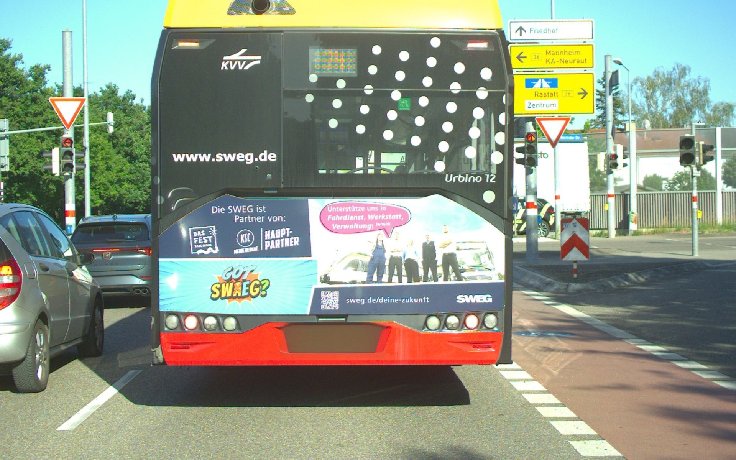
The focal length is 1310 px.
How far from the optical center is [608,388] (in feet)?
36.0

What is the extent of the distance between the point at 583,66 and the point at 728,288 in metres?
8.75

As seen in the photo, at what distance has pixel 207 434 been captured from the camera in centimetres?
876

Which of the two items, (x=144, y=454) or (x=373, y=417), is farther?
(x=373, y=417)

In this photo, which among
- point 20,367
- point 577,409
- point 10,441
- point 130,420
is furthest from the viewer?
point 20,367

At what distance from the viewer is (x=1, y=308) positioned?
34.2 feet

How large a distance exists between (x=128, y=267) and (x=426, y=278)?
1100cm

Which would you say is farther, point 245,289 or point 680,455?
point 245,289

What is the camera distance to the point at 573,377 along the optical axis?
11.7 m

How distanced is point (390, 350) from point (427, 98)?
5.73 ft

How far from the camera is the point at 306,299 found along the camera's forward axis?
29.7ft

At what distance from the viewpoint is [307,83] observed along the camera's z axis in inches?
353

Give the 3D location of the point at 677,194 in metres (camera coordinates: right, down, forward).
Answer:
(15.47, -1.53, 65.19)

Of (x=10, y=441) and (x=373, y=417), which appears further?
(x=373, y=417)

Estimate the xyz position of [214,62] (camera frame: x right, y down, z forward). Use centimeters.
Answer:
(-105, -112, 909)

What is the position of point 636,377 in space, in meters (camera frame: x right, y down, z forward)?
(2.43, 1.35, 11.77)

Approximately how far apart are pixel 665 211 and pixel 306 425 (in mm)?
58235

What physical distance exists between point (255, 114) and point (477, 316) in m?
2.06

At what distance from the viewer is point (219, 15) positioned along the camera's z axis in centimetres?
908

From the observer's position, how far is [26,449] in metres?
8.40

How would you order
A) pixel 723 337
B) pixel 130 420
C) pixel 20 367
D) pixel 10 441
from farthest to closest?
pixel 723 337, pixel 20 367, pixel 130 420, pixel 10 441

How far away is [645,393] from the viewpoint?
35.3ft

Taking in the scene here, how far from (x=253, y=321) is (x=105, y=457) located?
1.57 metres
